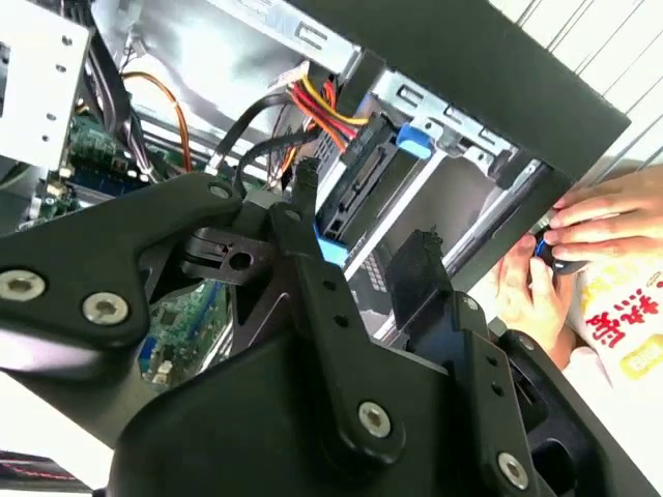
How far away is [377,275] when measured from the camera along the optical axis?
0.997ft

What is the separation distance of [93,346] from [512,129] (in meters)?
0.179

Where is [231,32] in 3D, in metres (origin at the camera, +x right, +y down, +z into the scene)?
(-0.070, -0.152, 0.291)

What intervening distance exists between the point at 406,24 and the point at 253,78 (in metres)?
0.194

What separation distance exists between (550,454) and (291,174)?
21.9cm

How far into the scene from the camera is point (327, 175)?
21.5 centimetres

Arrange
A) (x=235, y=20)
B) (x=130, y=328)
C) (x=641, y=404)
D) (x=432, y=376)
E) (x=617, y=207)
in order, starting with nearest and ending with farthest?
(x=130, y=328)
(x=432, y=376)
(x=235, y=20)
(x=617, y=207)
(x=641, y=404)

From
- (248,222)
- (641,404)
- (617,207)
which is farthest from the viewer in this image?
(641,404)

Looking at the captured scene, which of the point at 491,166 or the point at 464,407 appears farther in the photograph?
the point at 491,166

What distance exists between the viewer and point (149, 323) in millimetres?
66

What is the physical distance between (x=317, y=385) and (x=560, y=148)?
0.178 metres

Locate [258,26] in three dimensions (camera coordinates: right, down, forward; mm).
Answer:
(-25, -77, 143)

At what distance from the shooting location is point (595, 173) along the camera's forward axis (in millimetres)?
431

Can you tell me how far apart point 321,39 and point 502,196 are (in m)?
0.122

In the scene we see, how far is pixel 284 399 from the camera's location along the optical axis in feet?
0.220

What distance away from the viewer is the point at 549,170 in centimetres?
20.0

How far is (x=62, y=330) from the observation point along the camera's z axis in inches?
2.25

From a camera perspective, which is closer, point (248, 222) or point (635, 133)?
point (248, 222)

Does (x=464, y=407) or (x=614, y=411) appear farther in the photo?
(x=614, y=411)

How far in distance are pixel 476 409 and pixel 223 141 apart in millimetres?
244

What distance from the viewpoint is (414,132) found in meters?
0.191

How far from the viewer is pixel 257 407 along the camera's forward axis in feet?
0.208

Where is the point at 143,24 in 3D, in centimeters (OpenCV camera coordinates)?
(-12.7, -15.2, 27.8)
